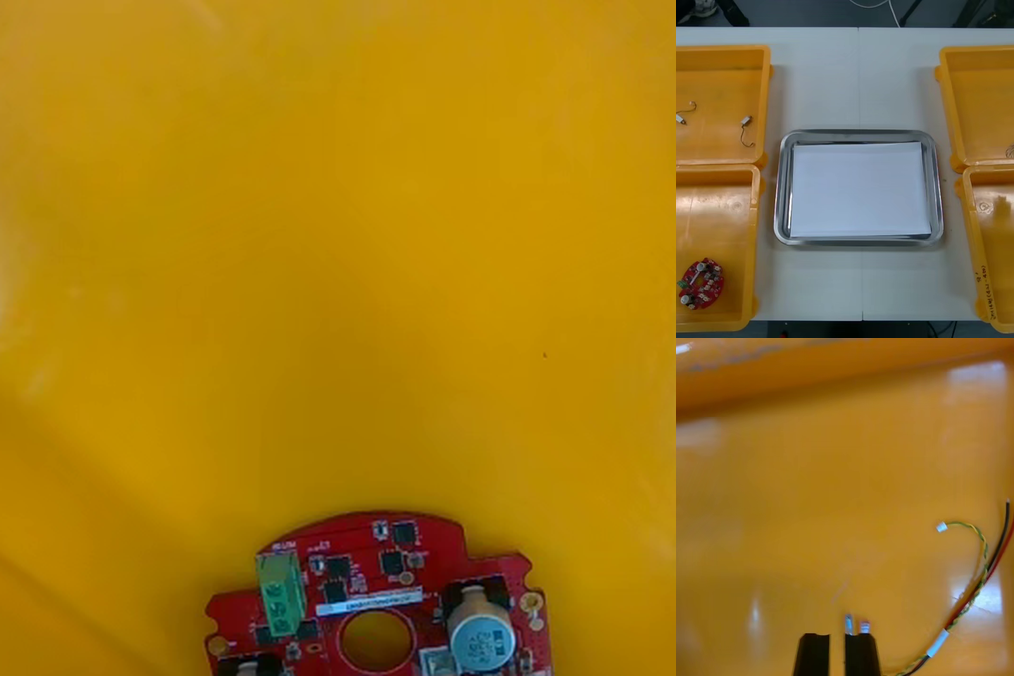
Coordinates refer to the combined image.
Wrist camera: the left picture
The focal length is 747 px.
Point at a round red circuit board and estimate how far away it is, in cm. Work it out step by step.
Location: (379, 650)
Edge pixels: (212, 668), (550, 644)
Apparent size = √((550 - 212)² + (668 - 644)²) = 339 px
Real size ≈ 9.1 cm
Depth = focal length · real size / apparent size = 747 · 9.1 / 339 = 20.1 cm
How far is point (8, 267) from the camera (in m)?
0.16
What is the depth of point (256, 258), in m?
0.16
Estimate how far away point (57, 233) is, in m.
0.16
